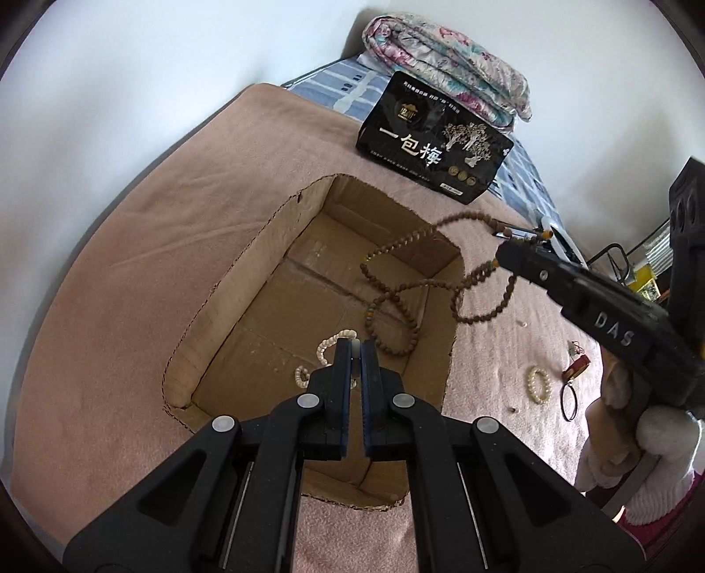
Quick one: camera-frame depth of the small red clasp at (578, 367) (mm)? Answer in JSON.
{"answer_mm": 314}
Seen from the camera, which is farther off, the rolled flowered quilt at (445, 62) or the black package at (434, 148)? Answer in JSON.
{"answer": "rolled flowered quilt"}
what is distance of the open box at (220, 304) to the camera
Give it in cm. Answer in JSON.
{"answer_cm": 17.2}
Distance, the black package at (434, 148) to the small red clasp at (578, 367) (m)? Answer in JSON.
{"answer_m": 0.433}
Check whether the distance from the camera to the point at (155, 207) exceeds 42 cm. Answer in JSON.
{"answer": false}
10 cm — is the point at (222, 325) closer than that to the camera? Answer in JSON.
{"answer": false}
